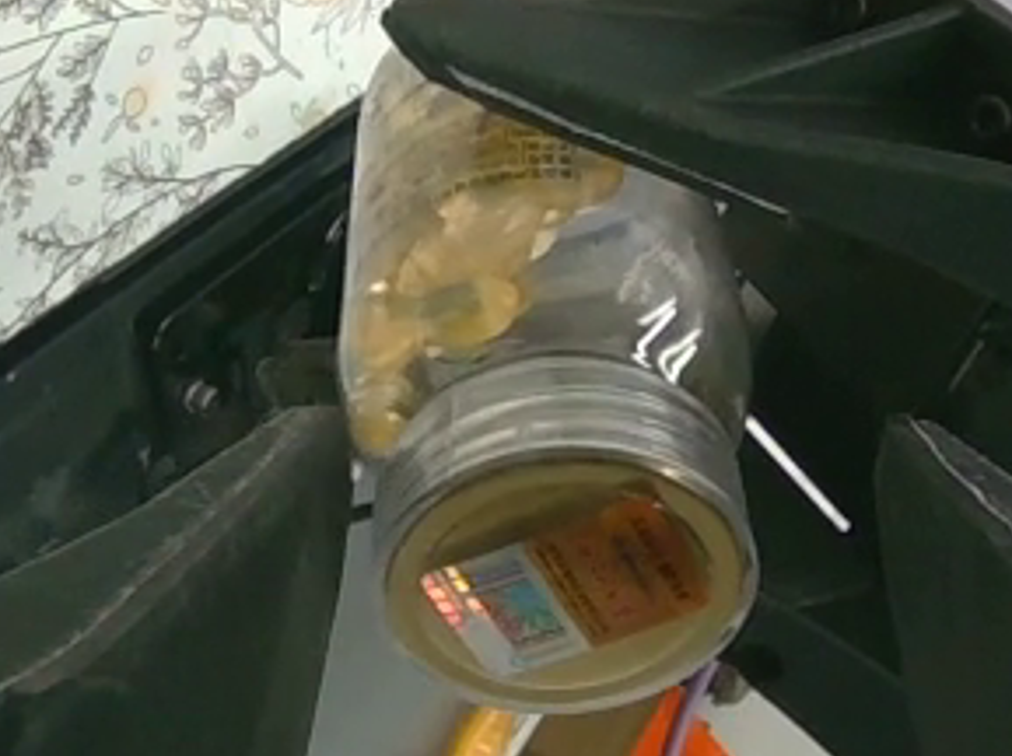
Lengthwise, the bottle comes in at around 6.7 cm.
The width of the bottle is 4.6 cm.
